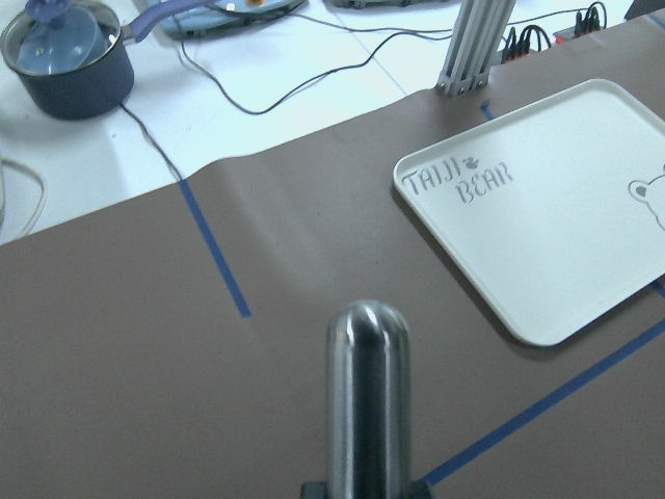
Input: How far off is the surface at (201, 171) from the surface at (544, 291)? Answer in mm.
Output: 405 mm.
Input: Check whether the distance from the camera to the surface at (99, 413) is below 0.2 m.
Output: No.
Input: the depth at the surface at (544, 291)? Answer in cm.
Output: 50.5 cm.
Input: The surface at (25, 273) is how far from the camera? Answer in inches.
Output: 19.0 in.
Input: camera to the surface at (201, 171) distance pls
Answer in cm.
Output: 56.7 cm.
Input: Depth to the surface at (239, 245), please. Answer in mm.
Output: 514 mm.
